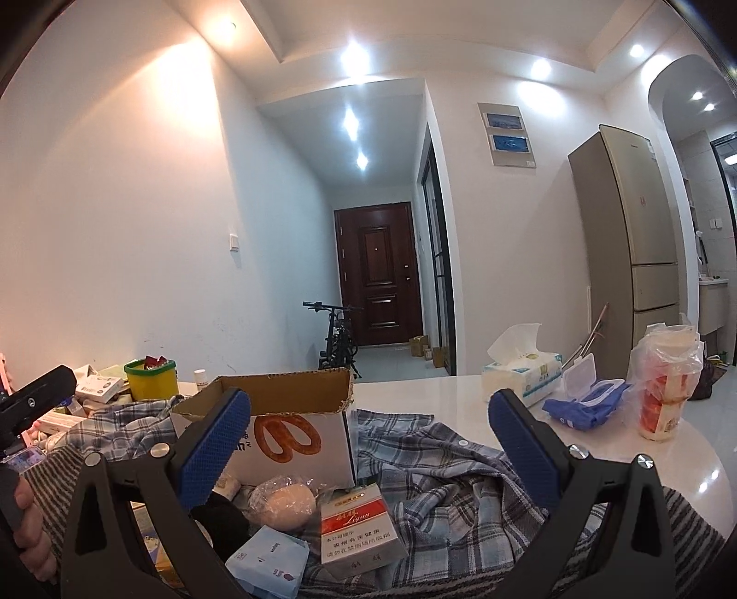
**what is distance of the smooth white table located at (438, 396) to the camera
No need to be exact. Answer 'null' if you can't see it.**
Approximately 0.5m

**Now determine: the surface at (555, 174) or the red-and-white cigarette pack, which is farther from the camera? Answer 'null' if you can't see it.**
The surface at (555, 174)

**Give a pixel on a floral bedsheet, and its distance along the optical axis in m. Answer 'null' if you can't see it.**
null

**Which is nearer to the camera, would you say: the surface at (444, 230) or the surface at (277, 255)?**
The surface at (277, 255)

